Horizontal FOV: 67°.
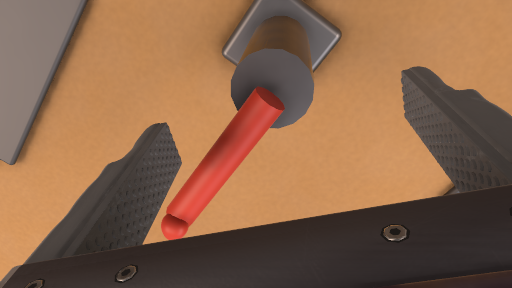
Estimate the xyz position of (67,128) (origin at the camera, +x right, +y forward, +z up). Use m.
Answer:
(-0.175, 0.359, 0.014)

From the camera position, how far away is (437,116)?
0.131 m

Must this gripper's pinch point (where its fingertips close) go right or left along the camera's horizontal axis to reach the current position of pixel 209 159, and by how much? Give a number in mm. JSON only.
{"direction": "left", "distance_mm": 38}

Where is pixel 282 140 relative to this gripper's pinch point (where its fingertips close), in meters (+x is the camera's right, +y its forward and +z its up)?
(0.010, 0.158, -0.008)

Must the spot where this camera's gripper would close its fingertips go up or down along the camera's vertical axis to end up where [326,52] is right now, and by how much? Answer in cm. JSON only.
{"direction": "up", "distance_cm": 5.8}

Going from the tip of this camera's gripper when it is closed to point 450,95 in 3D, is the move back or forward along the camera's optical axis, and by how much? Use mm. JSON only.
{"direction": "back", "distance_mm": 52}

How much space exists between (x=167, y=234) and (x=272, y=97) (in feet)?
0.319

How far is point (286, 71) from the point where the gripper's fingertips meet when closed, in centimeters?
2.8

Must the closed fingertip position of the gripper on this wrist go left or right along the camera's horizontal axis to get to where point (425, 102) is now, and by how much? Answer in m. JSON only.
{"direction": "right", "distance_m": 0.049}

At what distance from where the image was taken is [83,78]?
33.4 centimetres

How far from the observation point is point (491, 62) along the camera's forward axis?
29.6 cm

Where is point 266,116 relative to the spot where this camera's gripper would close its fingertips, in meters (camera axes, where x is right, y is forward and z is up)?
(-0.008, 0.001, 0.002)

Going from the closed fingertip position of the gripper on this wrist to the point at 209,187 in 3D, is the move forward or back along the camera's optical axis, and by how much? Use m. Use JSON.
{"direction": "forward", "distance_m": 0.023}

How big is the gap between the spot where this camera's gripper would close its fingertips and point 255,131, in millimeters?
15

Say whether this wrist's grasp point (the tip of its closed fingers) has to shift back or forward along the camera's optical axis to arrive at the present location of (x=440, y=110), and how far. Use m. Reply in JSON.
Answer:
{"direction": "back", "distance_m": 0.058}

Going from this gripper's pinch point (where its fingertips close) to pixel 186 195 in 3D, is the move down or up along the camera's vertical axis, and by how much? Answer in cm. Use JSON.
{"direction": "down", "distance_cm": 4.0}

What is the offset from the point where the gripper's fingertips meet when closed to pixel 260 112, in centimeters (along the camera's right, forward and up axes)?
(-1.1, 0.0, 0.4)

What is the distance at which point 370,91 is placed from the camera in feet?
1.034

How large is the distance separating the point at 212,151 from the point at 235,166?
0.047 feet
